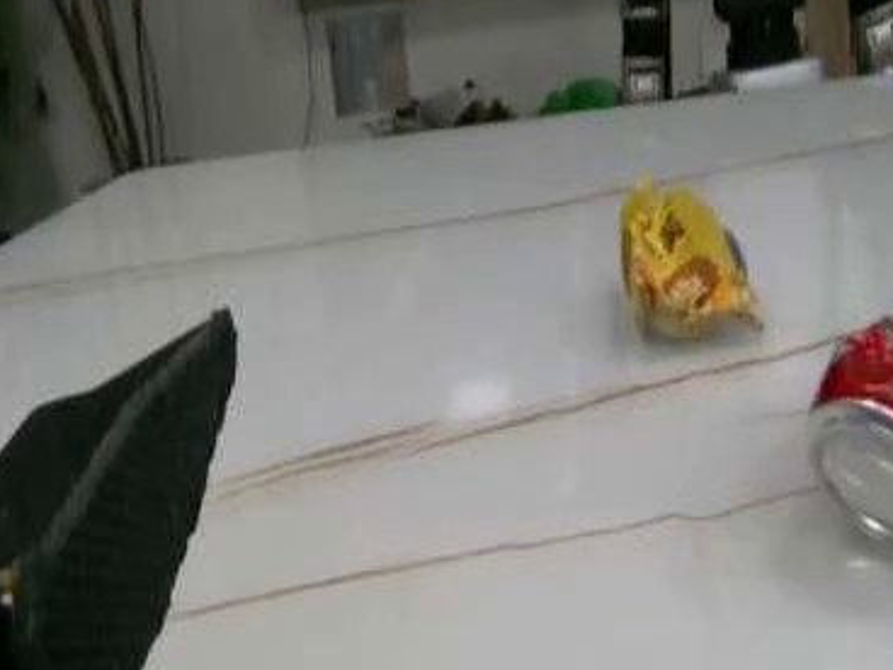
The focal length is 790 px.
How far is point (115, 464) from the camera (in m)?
0.085
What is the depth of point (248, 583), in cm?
32.5
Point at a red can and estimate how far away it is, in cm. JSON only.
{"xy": [872, 426], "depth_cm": 26.0}
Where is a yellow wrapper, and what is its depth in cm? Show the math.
Position in the image: (683, 268)
Edges: (669, 190), (700, 335)
Size in the image = √((700 - 669)² + (335 - 190)²) = 148 px
Physical size ≈ 8.1 cm
Distance = focal length · physical size / size in the image = 790 · 8.1 / 148 = 43.2 cm
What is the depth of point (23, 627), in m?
0.070
